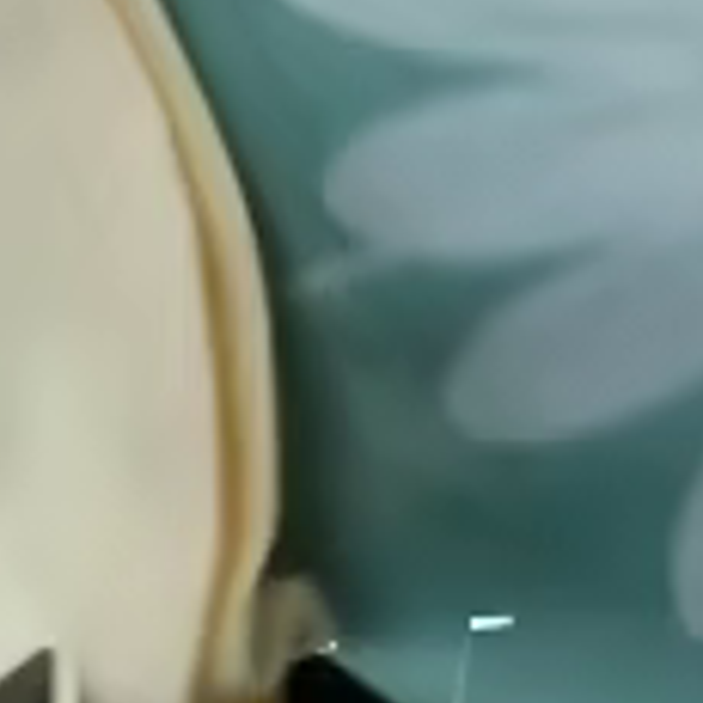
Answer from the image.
is the camera less than 90 mm away from pixel (259, 314)
no

I want the one farther from the camera, pixel (382, 473) or pixel (644, 33).
pixel (382, 473)

What's the z-distance of pixel (394, 565) from the camera?
160 mm

How far back from the lens is pixel (663, 45)?
117 mm

Identify whichever of pixel (388, 82) and pixel (449, 492) lies farther from the camera.
pixel (449, 492)

Not the pixel distance, the real one: how far is pixel (388, 82) from pixel (394, 565)?
57 mm

